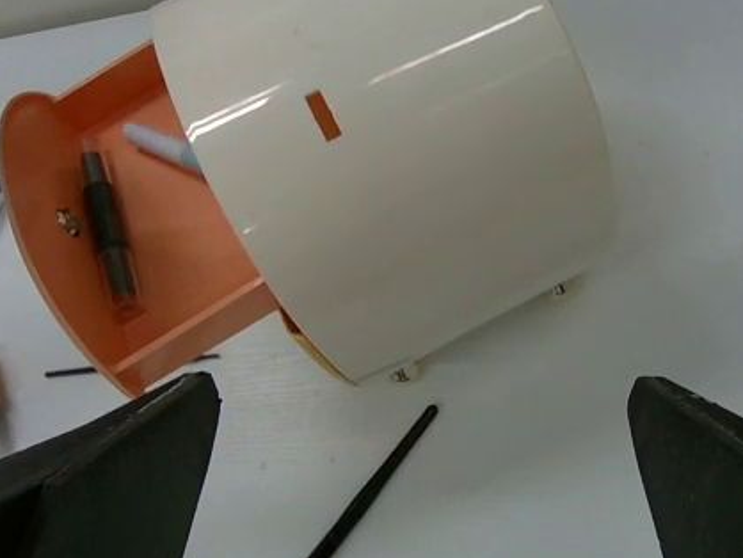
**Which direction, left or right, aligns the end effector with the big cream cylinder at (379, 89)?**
Left!

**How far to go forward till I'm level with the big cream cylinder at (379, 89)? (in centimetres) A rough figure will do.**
The big cream cylinder at (379, 89) is 18cm ahead.

